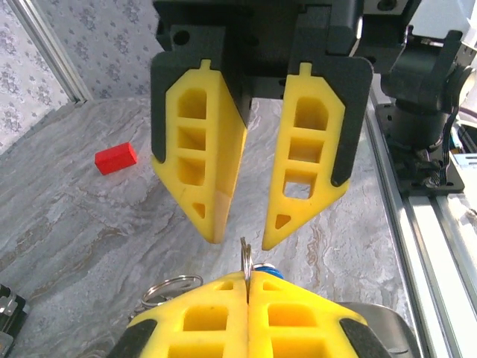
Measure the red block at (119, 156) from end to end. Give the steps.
Physical size ≈ 6.4 cm
Edges: (96, 165), (134, 152)
Size in pixels = √((134 − 96)² + (165 − 152)²) = 40 px
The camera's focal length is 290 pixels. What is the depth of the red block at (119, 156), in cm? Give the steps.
Depth = focal length × physical size ÷ size in pixels = 290 × 6.4 ÷ 40 = 46.4 cm
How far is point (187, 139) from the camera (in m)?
0.108
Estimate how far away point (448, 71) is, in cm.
29.3
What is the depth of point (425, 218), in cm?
32.6
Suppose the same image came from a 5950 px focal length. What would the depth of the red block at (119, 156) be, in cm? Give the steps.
Depth = focal length × physical size ÷ size in pixels = 5950 × 6.4 ÷ 40 = 952.0 cm
